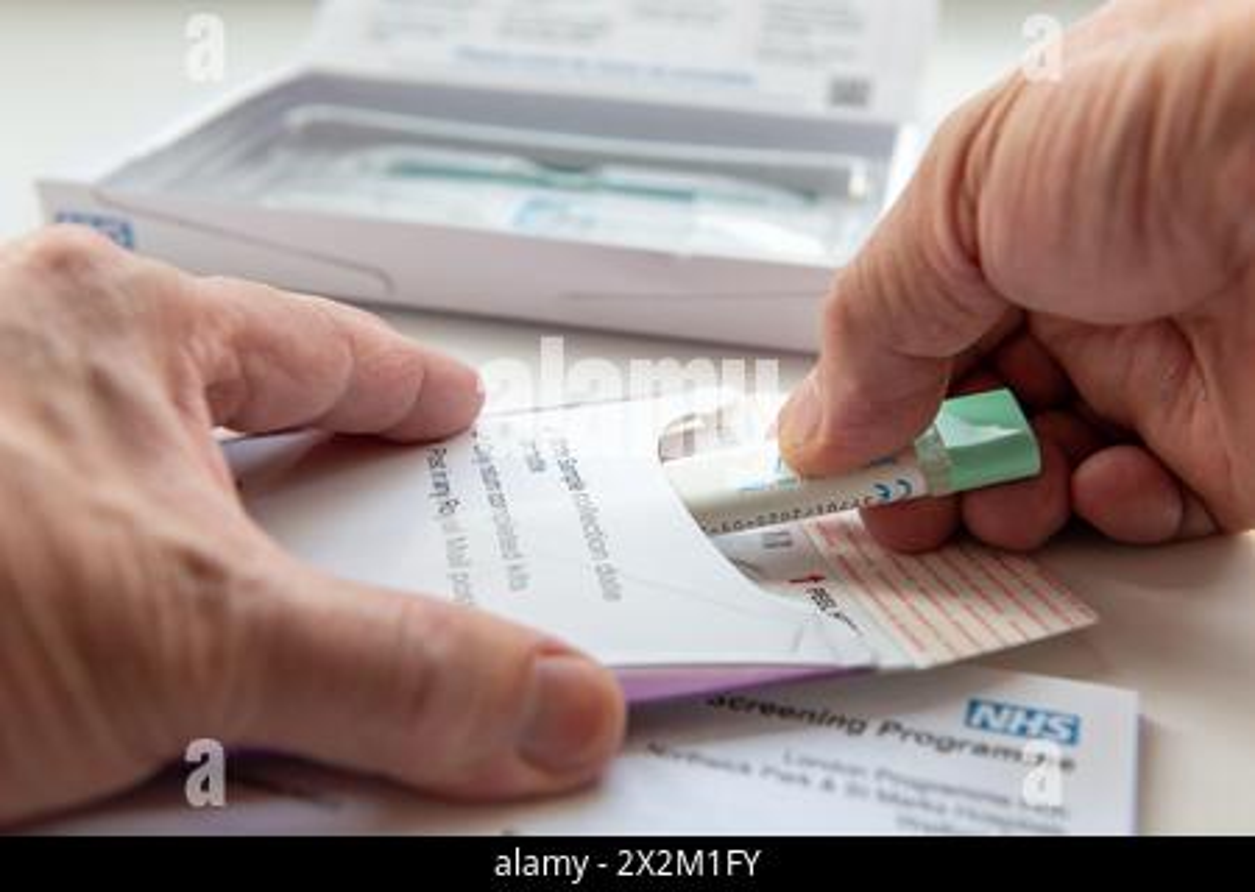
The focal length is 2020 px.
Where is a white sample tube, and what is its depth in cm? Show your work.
Position in the image: (899, 478)
Edges: (684, 503), (1036, 439)
Size in pixels = √((1036 − 684)² + (503 − 439)²) = 358 px
Real size ≈ 6.0 cm
Distance from the camera = focal length × real size / size in pixels = 2020 × 6.0 / 358 = 33.9 cm
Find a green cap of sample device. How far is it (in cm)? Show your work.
Position in the image: (985, 441)
Edges: (941, 408), (1036, 475)
Size in pixels = √((1036 − 941)² + (475 − 408)²) = 116 px
Real size ≈ 2.0 cm
Distance from the camera = focal length × real size / size in pixels = 2020 × 2.0 / 116 = 34.8 cm
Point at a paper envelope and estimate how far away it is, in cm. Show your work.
Position in the image: (631, 553)
Edges: (238, 469), (1091, 620)
Size in pixels = √((1091 − 238)² + (620 − 469)²) = 866 px
Real size ≈ 13.9 cm
Distance from the camera = focal length × real size / size in pixels = 2020 × 13.9 / 866 = 32.4 cm
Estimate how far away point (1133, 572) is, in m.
0.346
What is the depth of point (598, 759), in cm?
29.1
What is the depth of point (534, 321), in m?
0.440
